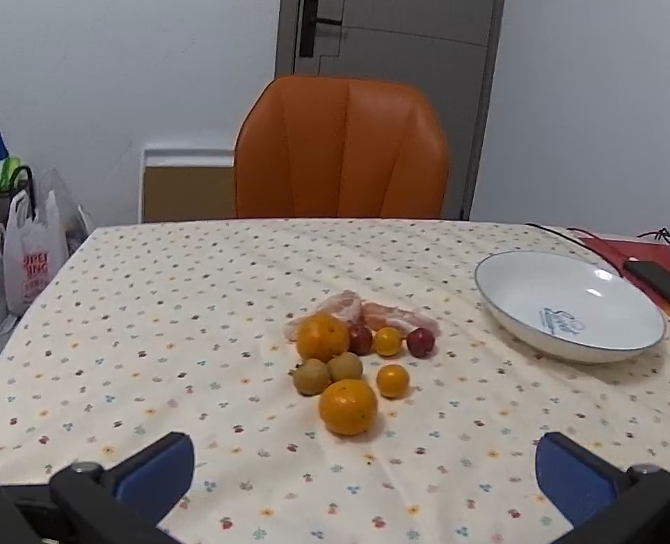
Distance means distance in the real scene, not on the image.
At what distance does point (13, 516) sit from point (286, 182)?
44.79 inches

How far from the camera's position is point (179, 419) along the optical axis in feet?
1.132

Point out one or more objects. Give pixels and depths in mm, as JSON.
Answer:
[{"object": "empty white plate", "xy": [570, 306], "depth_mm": 531}, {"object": "orange chair", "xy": [343, 156], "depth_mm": 1204}]

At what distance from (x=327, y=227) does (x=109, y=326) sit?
0.341 metres

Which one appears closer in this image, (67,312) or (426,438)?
(426,438)

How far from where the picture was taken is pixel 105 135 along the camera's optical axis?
1877 millimetres

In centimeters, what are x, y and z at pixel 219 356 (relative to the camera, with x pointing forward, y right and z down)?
(41.8, -9.6, 6.9)

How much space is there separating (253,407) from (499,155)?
1878mm

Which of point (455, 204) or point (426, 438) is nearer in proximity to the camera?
point (426, 438)

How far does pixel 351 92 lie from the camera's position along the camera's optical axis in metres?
1.190

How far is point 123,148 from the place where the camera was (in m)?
1.918

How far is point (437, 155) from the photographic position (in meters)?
1.115

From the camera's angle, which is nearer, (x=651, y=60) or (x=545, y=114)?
(x=651, y=60)

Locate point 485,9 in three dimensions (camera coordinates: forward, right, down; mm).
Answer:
(1888, 602, -1106)

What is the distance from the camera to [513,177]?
1.901 m

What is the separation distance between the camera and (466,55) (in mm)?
1973

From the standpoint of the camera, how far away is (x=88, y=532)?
72 mm

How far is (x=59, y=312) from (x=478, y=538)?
424mm
